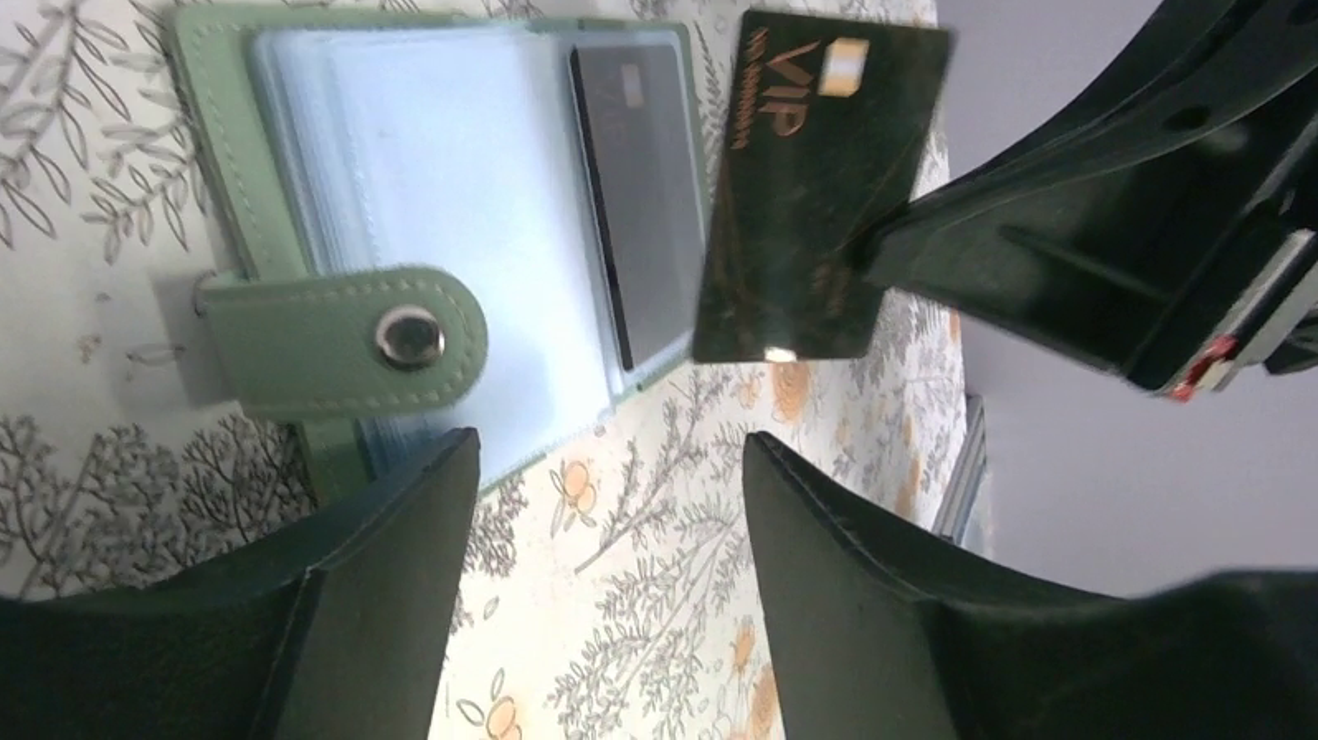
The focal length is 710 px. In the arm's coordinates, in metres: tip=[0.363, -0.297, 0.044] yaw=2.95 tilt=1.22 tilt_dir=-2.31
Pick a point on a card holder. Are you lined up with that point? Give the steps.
Card holder: pixel (248, 162)
Spot straight below the gripper: (528, 436)
Gap right in the picture ≈ -0.061 m
Gap up in the picture ≈ 0.049 m
Picture right, in the arm's axes = (cos(yaw), sin(yaw)) = (cos(2.95), sin(2.95)) = (-0.982, 0.190)
Picture up, in the arm's axes = (-sin(yaw), cos(yaw)) = (-0.190, -0.982)
Move = gap right · picture right + gap up · picture up = -0.061 · (-0.982, 0.190) + 0.049 · (-0.190, -0.982) = (0.051, -0.060) m
Goal = tip + move = (0.363, -0.297) + (0.051, -0.060) = (0.414, -0.357) m
Length of the move = √(0.051² + (-0.060)²) = 0.079 m
Lined up (within 0.02 m)? 0.079 ≥ 0.02, so no
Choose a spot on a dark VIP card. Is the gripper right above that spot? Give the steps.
Dark VIP card: pixel (818, 187)
Spot straight below the gripper: (528, 436)
Gap right in the picture ≈ 0.043 m
Gap up in the picture ≈ 0.059 m
Picture right, in the arm's axes = (cos(yaw), sin(yaw)) = (cos(2.95), sin(2.95)) = (-0.982, 0.190)
Picture up, in the arm's axes = (-sin(yaw), cos(yaw)) = (-0.190, -0.982)
Move = gap right · picture right + gap up · picture up = 0.043 · (-0.982, 0.190) + 0.059 · (-0.190, -0.982) = (-0.053, -0.050) m
Goal = tip + move = (0.363, -0.297) + (-0.053, -0.050) = (0.310, -0.347) m
Length of the move = √((-0.053)² + (-0.050)²) = 0.073 m
Lined up (within 0.02 m)? 0.073 ≥ 0.02, so no
